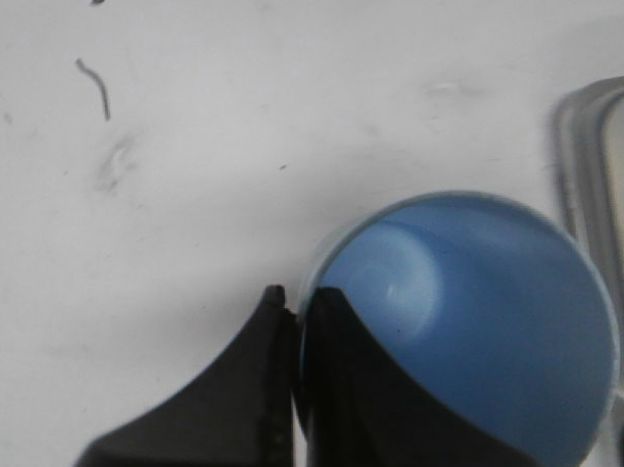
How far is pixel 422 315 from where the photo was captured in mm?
192

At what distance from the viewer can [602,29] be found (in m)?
0.25

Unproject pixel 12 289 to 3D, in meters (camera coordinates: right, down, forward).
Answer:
(-0.149, 0.028, 0.253)

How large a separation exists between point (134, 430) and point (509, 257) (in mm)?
132

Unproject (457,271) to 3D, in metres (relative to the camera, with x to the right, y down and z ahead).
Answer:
(0.052, 0.014, 0.181)

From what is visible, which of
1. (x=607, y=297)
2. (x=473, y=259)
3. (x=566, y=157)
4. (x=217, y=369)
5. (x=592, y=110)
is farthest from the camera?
(x=566, y=157)

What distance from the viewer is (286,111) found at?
251mm

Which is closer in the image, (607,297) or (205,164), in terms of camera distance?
(607,297)

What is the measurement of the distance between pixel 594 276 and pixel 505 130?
12.1cm

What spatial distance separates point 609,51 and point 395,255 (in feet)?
0.53

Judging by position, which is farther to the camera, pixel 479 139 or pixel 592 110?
pixel 479 139

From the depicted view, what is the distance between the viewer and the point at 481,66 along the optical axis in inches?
9.79

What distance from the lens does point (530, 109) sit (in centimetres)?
24.8

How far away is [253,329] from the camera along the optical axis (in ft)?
0.33

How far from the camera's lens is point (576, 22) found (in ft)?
0.81

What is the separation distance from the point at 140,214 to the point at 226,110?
0.07m

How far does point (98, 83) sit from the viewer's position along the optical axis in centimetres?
25.2

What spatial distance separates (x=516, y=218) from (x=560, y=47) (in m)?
0.14

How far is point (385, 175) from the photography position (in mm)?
251

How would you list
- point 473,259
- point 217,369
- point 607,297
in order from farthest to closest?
point 473,259, point 607,297, point 217,369

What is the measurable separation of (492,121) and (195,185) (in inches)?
5.99

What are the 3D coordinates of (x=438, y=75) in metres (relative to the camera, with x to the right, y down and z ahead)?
(0.064, -0.079, 0.249)

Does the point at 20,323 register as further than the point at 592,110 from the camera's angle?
Yes
